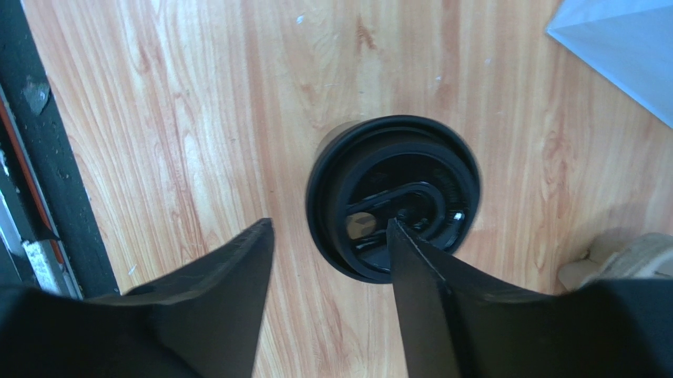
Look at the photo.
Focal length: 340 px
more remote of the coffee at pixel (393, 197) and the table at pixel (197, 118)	the table
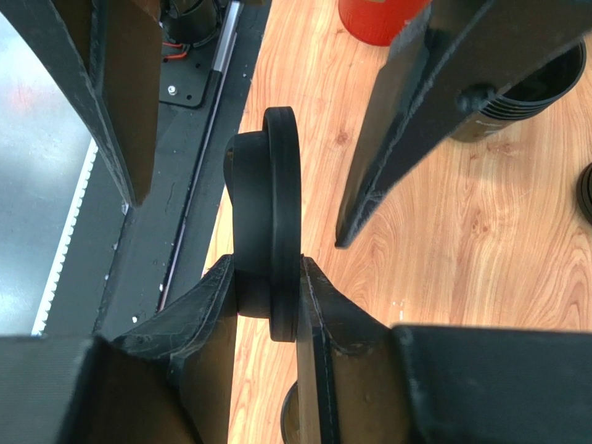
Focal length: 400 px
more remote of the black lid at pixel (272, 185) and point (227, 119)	point (227, 119)
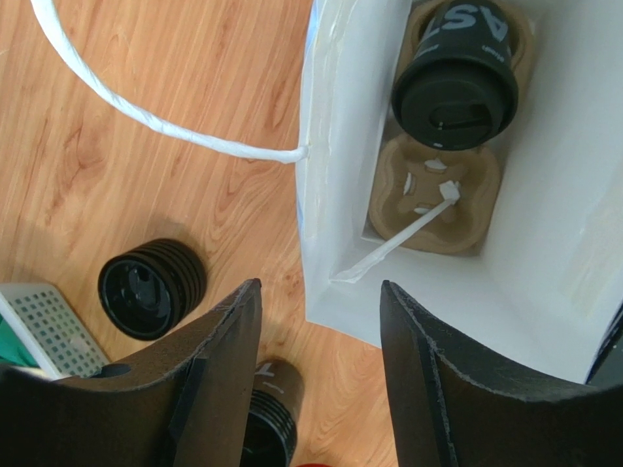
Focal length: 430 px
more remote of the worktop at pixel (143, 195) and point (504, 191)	the worktop at pixel (143, 195)
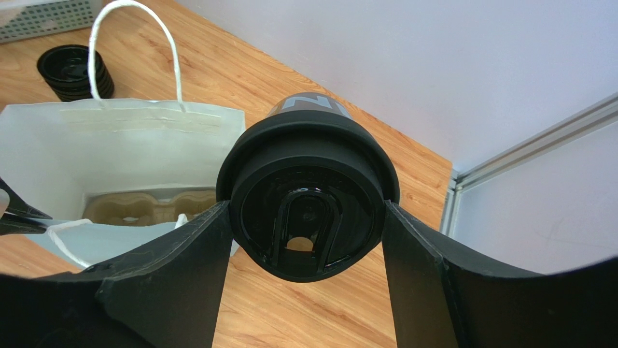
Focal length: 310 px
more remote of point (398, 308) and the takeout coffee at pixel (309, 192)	the takeout coffee at pixel (309, 192)
